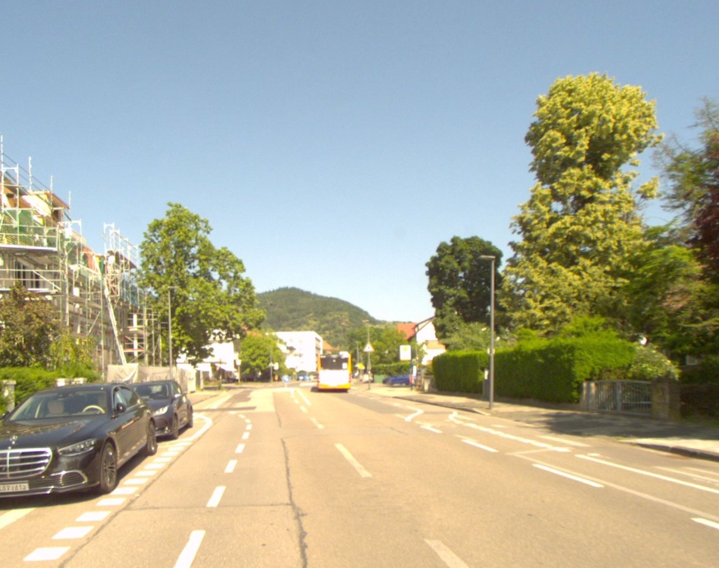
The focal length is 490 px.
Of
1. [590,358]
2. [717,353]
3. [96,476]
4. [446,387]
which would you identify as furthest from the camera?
[446,387]

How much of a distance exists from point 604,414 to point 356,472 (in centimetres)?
1218

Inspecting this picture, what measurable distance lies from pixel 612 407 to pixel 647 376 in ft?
5.84

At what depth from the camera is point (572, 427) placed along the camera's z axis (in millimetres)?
15164

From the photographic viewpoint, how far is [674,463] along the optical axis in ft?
33.0

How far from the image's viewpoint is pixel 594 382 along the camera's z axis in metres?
18.1

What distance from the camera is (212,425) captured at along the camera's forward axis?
14.8 meters

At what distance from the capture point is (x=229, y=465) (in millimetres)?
8176

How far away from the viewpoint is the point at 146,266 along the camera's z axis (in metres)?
41.2

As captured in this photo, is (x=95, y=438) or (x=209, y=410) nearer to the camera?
(x=95, y=438)

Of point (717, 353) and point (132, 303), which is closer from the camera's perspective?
point (717, 353)

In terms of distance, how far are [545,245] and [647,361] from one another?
1513cm

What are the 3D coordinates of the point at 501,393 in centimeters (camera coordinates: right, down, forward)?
(628, 511, 2367)

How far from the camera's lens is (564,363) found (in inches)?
741

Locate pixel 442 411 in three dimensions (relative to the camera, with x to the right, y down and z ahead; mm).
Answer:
(3340, 5395, 20941)

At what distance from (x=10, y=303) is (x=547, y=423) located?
808 inches

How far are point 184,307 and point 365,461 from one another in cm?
3776

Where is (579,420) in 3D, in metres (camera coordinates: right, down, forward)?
(6.75, 4.41, 16.52)

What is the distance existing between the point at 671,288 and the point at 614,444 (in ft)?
40.1

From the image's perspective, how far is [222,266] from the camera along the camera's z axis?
47769 millimetres

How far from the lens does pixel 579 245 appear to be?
32455mm

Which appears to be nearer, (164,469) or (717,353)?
(164,469)

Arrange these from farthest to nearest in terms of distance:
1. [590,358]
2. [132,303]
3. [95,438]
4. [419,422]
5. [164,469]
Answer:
[132,303]
[590,358]
[419,422]
[164,469]
[95,438]
